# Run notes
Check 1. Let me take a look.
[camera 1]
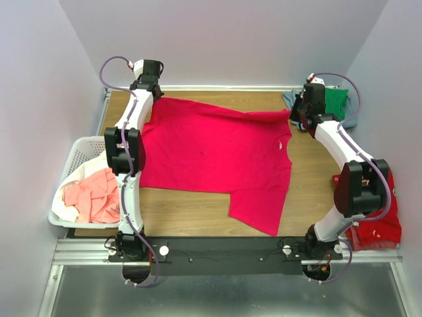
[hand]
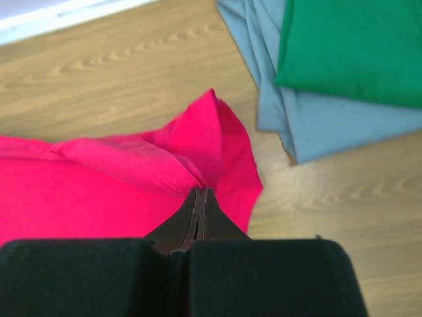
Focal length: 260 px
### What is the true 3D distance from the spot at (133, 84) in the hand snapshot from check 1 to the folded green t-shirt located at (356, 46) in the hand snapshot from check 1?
0.259 m

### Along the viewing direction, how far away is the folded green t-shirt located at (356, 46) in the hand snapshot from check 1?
0.233 m

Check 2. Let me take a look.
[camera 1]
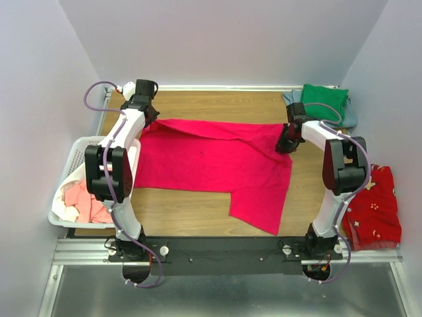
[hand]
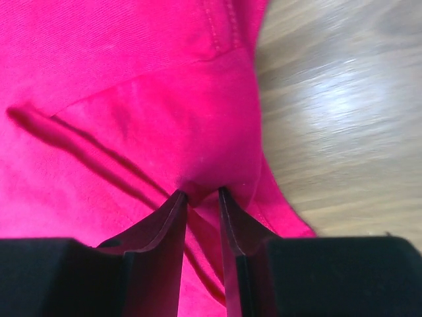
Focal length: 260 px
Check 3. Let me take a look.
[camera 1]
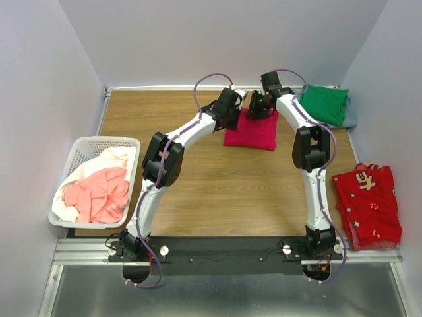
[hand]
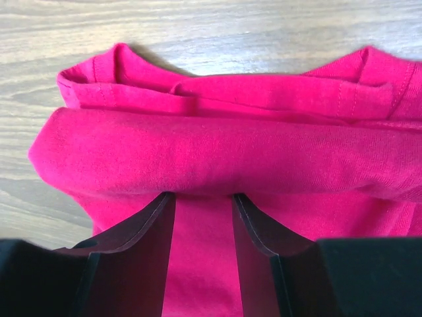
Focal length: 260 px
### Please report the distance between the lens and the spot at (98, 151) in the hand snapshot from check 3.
0.140 m

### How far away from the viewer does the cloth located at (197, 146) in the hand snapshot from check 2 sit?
0.134 m

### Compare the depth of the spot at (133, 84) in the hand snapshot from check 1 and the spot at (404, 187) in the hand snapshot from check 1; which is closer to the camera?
the spot at (404, 187) in the hand snapshot from check 1

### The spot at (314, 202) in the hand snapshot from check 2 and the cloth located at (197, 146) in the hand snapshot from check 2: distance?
0.072 m

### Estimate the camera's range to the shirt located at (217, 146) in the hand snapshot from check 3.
0.128 m

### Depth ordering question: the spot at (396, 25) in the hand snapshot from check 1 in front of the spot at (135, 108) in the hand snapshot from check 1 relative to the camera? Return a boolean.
true

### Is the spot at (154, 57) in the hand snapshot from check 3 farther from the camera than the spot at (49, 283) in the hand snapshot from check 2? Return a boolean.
true

